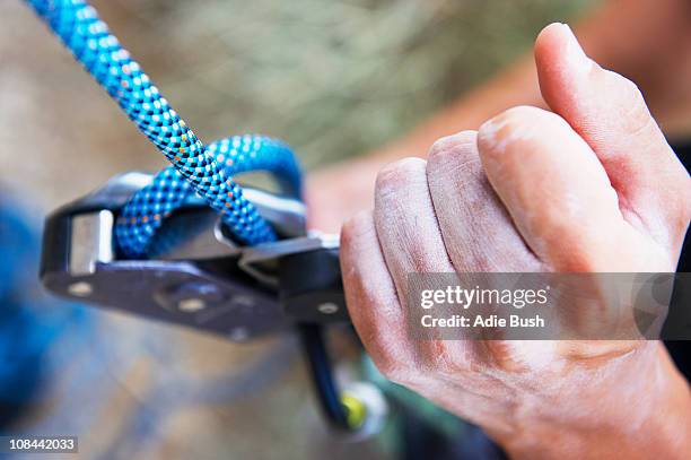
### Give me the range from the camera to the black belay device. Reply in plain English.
15 inches.

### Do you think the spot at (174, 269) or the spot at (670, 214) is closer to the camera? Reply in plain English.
That's the spot at (670, 214).

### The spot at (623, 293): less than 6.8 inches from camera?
No

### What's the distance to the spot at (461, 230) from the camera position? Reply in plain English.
It's 12 inches away.

